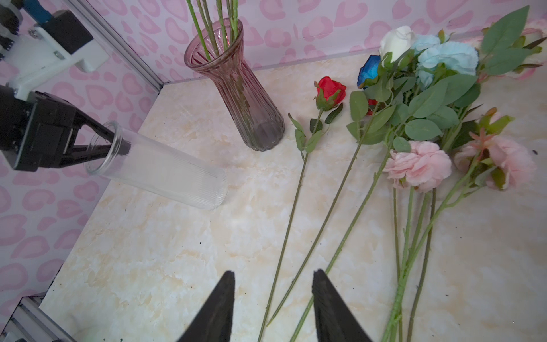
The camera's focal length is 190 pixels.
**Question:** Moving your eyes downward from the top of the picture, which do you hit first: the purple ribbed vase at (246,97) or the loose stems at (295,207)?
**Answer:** the purple ribbed vase

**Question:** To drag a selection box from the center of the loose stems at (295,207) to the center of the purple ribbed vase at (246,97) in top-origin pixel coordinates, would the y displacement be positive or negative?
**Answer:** negative

